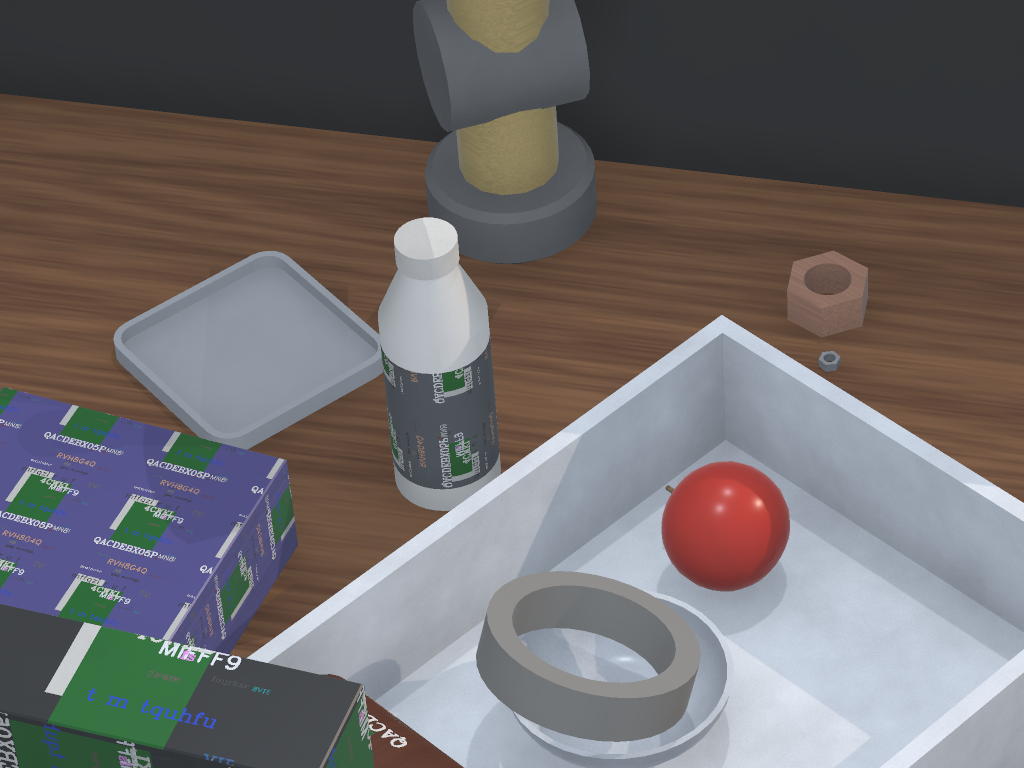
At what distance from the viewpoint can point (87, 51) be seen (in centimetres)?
219.4

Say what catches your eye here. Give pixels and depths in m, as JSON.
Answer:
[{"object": "bottle", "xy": [437, 371], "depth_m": 1.908}, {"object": "tray", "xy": [249, 350], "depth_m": 2.061}]

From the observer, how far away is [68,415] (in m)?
1.950

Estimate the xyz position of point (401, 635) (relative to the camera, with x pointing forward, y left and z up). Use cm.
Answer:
(186.9, 5.1, -11.7)

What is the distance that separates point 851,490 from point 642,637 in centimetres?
14.6

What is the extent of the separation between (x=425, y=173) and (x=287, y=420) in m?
0.172

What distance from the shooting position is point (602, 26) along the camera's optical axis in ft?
6.876

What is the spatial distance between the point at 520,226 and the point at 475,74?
0.318ft

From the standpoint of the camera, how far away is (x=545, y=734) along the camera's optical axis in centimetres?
184.2

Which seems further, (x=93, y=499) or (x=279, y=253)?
(x=279, y=253)

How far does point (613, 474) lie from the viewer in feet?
6.346

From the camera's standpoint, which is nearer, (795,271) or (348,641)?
(348,641)

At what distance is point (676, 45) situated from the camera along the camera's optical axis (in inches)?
82.39

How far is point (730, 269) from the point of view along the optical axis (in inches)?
82.27

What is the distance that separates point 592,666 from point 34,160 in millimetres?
497

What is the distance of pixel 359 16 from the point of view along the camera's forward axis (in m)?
2.131

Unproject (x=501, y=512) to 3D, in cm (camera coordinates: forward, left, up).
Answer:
(188.0, 0.5, -6.0)

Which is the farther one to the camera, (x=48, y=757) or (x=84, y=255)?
(x=84, y=255)
